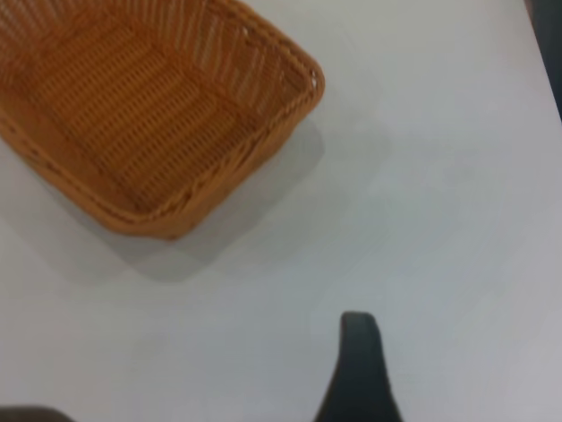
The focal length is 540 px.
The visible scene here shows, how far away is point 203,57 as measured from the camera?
492 mm

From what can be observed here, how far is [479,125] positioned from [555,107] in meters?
0.079

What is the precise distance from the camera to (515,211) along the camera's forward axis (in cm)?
47.7

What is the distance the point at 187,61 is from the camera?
505 mm

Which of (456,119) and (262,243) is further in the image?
(456,119)

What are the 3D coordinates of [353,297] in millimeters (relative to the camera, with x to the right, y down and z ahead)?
(58, 69, 438)

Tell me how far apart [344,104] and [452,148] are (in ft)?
0.353

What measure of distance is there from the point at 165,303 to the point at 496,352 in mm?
260

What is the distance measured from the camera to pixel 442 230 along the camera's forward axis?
0.466m

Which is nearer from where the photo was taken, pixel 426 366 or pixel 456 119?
pixel 426 366

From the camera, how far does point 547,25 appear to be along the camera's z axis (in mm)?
580

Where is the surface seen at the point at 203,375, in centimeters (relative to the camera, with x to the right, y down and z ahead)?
(-5.8, 12.3, 40.7)

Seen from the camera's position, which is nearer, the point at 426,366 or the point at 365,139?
the point at 426,366

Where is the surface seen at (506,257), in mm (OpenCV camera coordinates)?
(188, 39, 458)

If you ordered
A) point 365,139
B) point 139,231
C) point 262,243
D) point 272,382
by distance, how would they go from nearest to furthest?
point 139,231 → point 272,382 → point 262,243 → point 365,139

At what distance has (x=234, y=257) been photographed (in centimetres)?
44.8

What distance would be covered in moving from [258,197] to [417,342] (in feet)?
0.578

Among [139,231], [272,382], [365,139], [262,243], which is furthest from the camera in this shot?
[365,139]

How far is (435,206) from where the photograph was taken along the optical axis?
476 mm

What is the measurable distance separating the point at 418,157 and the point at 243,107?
164mm

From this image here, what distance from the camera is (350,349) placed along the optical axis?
0.348ft

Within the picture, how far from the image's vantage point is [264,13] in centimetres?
56.2

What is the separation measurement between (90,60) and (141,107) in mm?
73
